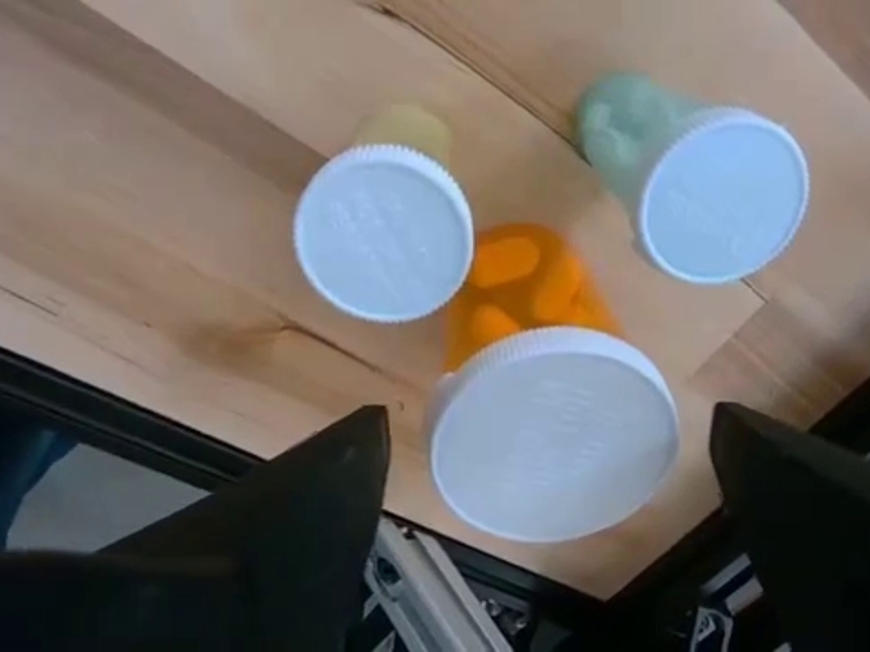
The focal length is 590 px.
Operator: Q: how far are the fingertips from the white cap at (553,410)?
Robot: Roughly 1.0 centimetres.
